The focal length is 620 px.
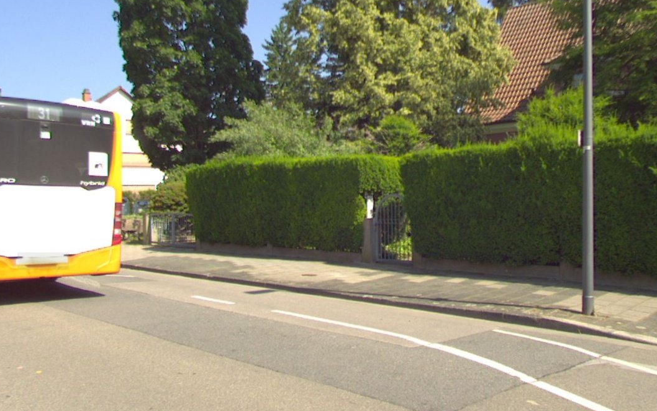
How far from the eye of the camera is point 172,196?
69.3 feet

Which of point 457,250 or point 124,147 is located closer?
point 124,147

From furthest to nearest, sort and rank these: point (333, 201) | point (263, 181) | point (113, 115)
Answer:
point (263, 181) > point (333, 201) > point (113, 115)

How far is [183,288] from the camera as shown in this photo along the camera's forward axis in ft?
37.3

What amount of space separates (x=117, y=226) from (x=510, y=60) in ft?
63.3

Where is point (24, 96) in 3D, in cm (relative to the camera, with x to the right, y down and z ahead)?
(-428, -150, 886)

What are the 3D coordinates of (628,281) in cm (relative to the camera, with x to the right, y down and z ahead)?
(478, 118, 975)

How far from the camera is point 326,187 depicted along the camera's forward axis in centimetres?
1425

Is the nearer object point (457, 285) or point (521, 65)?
point (457, 285)

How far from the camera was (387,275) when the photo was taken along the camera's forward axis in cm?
1163

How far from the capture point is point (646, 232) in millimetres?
9297

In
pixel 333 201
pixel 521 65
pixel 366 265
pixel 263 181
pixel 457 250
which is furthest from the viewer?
pixel 521 65

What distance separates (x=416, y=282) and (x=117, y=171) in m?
5.30

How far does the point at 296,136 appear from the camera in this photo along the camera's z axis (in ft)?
58.4

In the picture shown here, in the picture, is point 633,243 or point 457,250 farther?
point 457,250

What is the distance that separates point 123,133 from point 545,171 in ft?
22.7

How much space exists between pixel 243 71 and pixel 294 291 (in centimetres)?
2255

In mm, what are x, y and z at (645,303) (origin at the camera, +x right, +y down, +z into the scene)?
(4323, 1290, 8330)

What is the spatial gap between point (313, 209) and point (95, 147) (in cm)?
621

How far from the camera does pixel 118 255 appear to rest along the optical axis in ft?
31.8

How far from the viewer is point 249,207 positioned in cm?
1640

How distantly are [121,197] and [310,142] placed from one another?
8.66 m

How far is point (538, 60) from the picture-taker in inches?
1056
